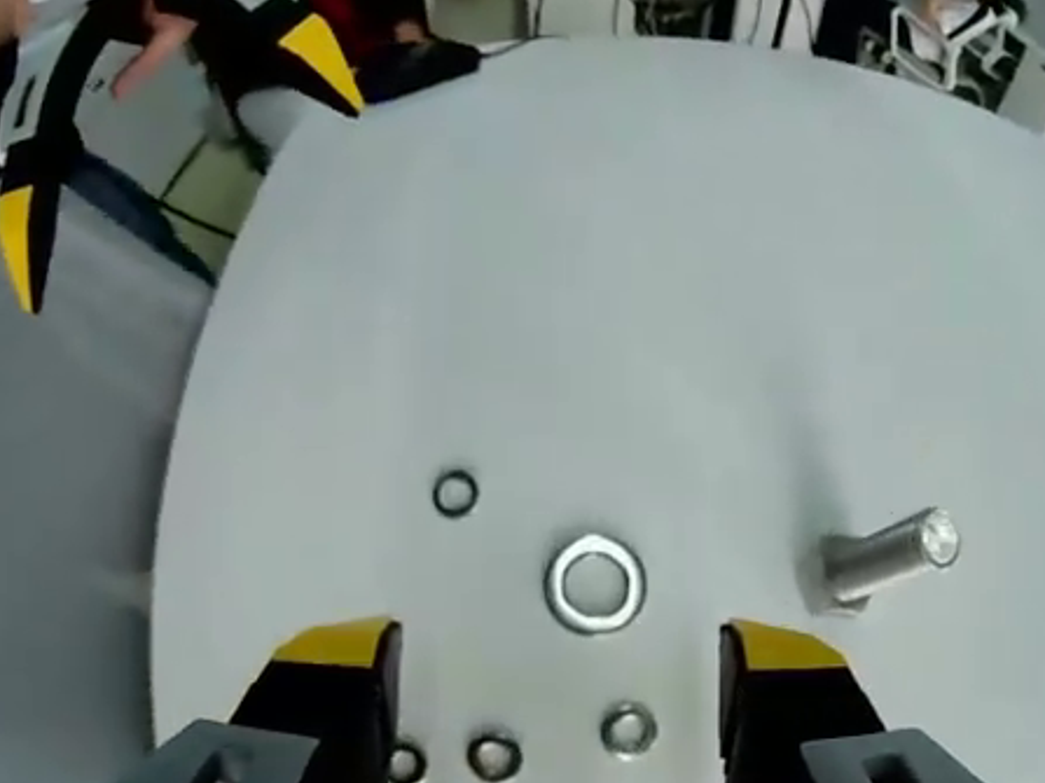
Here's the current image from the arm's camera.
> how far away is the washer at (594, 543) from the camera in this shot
approximately 16.8 centimetres
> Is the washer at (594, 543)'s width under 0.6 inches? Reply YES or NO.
NO
